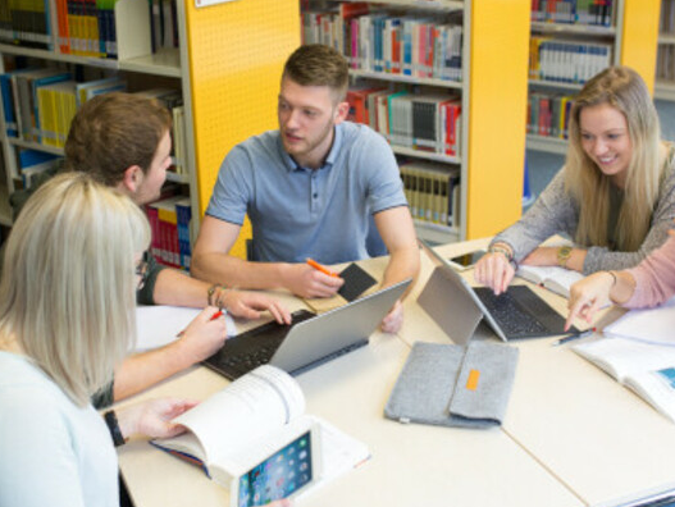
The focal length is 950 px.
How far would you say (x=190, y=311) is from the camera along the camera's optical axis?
2.26 m

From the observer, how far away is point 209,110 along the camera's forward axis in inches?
130

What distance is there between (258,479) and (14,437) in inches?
17.1

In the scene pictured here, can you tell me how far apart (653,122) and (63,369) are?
1670mm

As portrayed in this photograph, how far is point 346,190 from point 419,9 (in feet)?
7.24

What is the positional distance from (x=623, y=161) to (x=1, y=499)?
175 centimetres

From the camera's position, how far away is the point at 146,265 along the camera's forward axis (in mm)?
2347

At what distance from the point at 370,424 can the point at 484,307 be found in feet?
1.35

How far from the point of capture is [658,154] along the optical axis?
2.42 metres

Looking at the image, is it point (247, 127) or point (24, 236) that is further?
point (247, 127)

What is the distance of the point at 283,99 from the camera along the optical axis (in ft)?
8.26

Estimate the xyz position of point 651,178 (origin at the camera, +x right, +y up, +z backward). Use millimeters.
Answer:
(807, 193, -2413)

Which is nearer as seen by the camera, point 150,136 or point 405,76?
point 150,136

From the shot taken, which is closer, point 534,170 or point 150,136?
point 150,136

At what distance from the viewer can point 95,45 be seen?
3589mm

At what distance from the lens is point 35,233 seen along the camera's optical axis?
4.21 ft

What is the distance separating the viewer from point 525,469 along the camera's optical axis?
1621 mm

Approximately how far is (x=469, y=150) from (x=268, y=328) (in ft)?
7.86

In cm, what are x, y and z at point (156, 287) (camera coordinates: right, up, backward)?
(-44, -8, -232)

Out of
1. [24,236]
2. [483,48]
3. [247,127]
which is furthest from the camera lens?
[483,48]

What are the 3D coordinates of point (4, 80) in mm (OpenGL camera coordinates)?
(-1359, 709, -3928)

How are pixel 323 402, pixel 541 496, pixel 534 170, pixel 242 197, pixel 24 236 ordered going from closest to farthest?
pixel 24 236 < pixel 541 496 < pixel 323 402 < pixel 242 197 < pixel 534 170

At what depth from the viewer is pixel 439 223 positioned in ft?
15.1
